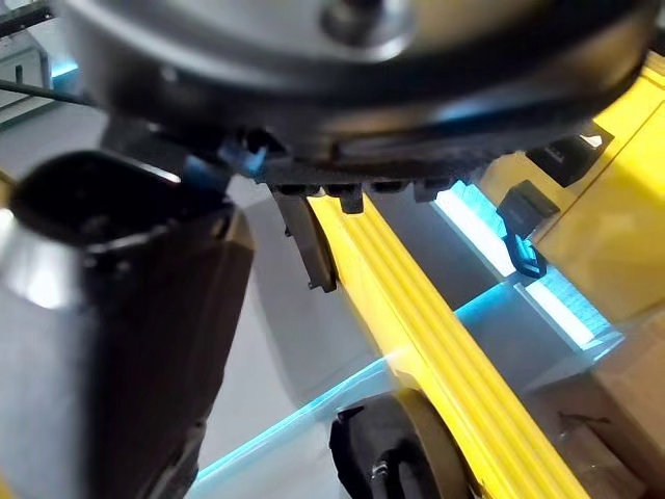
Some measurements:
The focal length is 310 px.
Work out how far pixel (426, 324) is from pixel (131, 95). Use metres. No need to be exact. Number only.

0.26

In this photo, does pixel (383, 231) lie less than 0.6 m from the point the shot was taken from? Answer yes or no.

yes

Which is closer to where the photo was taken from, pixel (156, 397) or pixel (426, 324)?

pixel (156, 397)

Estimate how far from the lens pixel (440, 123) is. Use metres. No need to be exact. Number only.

0.05

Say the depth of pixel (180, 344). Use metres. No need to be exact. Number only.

0.07

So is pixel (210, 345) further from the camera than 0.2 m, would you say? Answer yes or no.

no

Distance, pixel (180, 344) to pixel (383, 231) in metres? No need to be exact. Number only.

0.26

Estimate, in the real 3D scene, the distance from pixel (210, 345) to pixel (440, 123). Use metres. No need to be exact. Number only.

0.07

